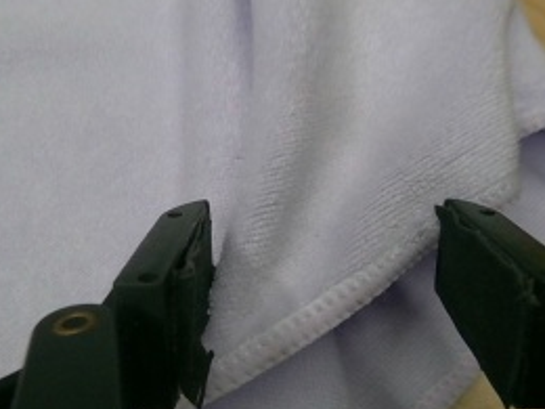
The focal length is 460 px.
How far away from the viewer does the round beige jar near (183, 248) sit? No round beige jar in view.
Point to a stitched hem, then give the depth in m. (336, 300), 0.091 meters
